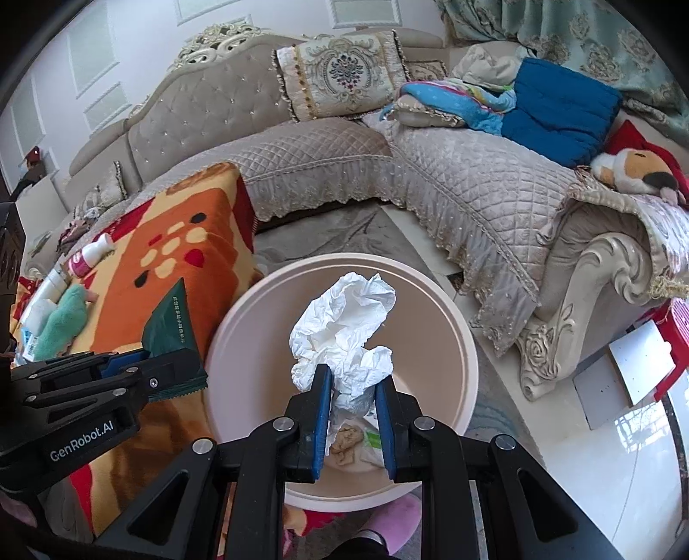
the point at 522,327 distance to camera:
47.5 centimetres
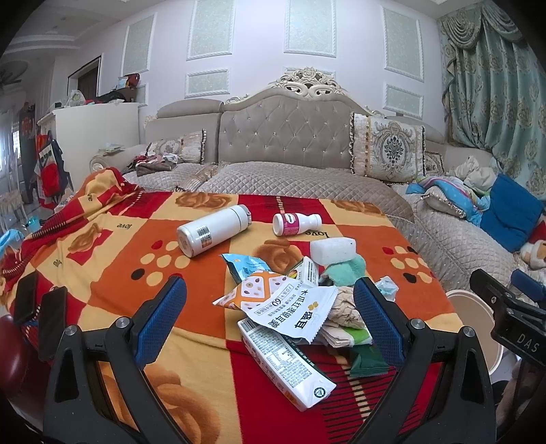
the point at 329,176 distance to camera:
138.0 centimetres
